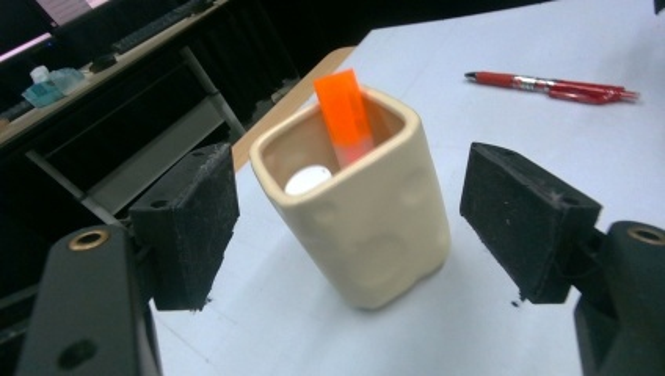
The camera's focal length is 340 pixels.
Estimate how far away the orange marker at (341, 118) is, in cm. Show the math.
Actual size ≈ 2.5 cm
Endpoints: (326, 124), (366, 111)
Apparent size = √((366 − 326)² + (124 − 111)²) = 42 px
Distance from the camera = focal length × actual size ÷ apparent size = 340 × 2.5 ÷ 42 = 20.2 cm
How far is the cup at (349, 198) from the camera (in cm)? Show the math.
Actual size ≈ 7.7 cm
Endpoints: (296, 237), (426, 144)
Apparent size = √((426 − 296)² + (237 − 144)²) = 160 px
Distance from the camera = focal length × actual size ÷ apparent size = 340 × 7.7 ÷ 160 = 16.4 cm
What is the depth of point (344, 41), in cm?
129.0
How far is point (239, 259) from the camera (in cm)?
29.7
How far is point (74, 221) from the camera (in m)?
1.34
